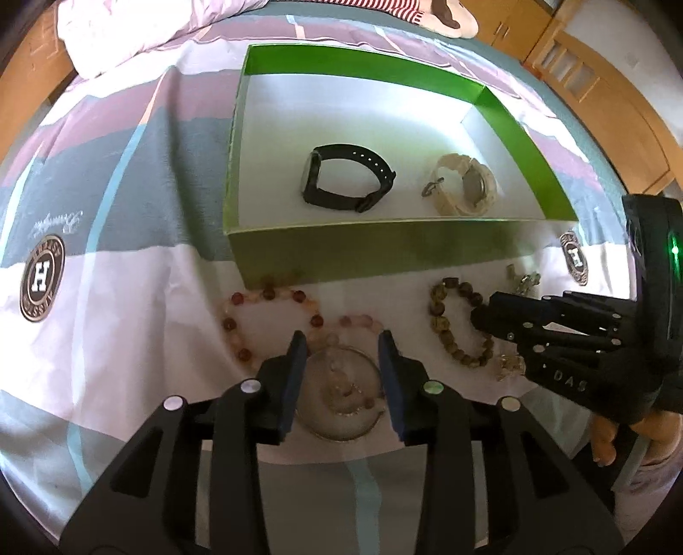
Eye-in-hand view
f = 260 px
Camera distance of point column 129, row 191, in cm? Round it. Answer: 16 cm.
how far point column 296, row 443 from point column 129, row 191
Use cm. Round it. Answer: 23 cm.
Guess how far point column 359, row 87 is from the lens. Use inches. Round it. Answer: 9 in.
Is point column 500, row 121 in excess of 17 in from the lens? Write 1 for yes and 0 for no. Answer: 0
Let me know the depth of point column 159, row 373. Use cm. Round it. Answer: 12 cm.
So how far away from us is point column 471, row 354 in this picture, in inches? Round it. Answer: 7 in.
